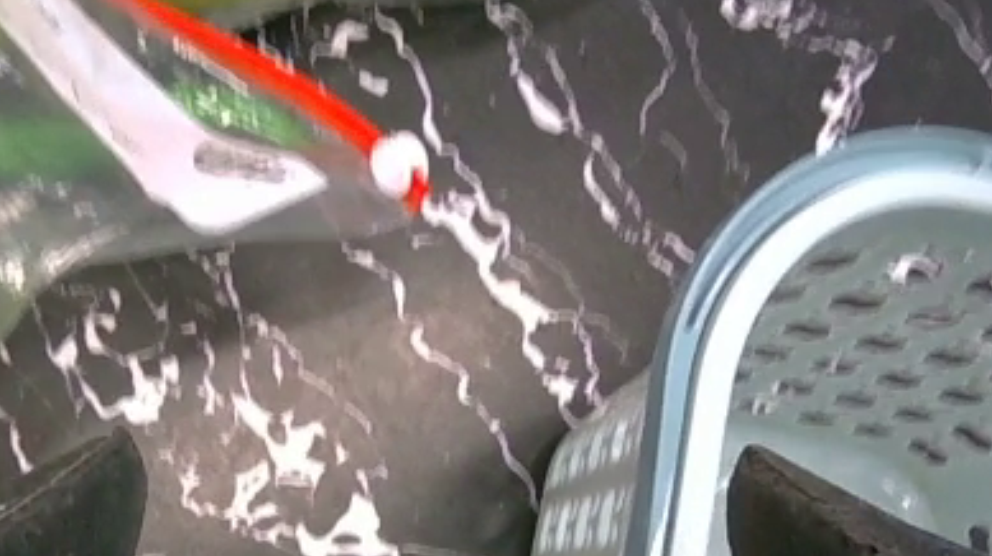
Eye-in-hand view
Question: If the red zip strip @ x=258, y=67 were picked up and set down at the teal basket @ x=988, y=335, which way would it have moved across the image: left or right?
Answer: Right

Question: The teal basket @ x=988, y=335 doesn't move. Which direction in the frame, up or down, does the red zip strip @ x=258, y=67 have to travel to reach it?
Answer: Down

